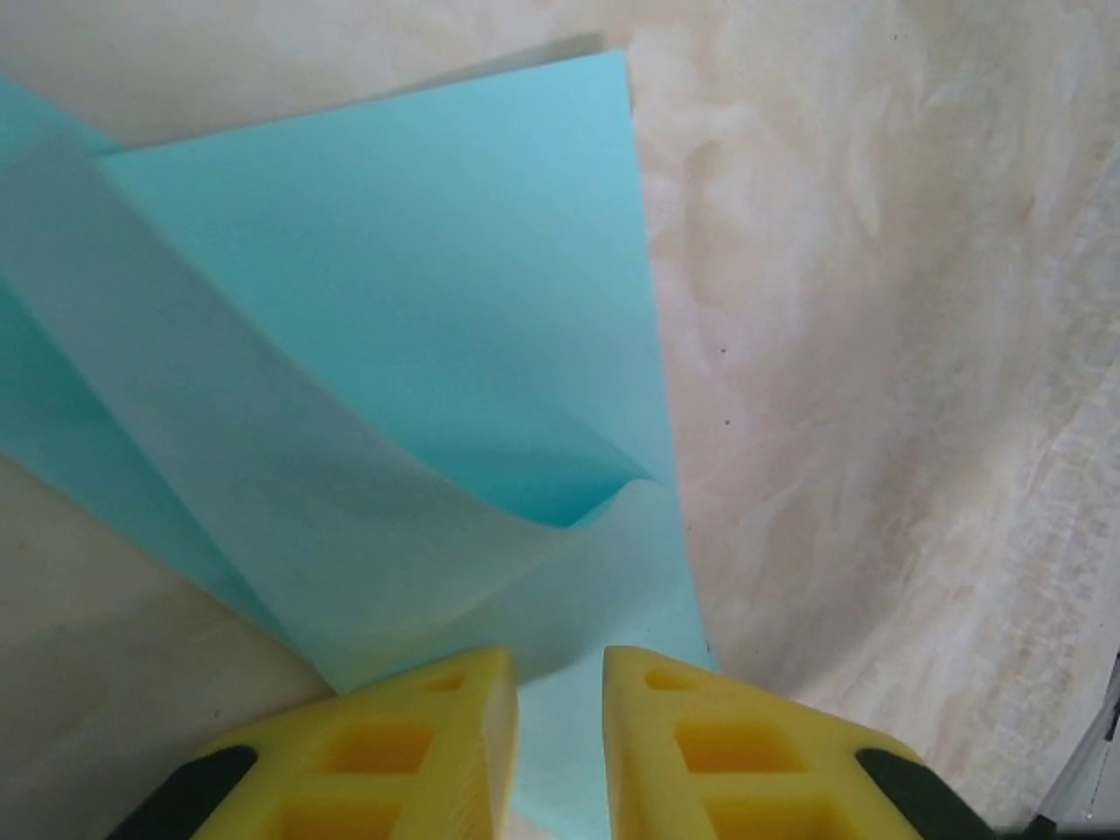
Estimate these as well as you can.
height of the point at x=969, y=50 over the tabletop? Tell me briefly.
Relative to the tabletop, the height of the point at x=969, y=50 is 0.0 centimeters.

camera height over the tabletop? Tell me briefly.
The camera is 6.5 centimeters above the tabletop.

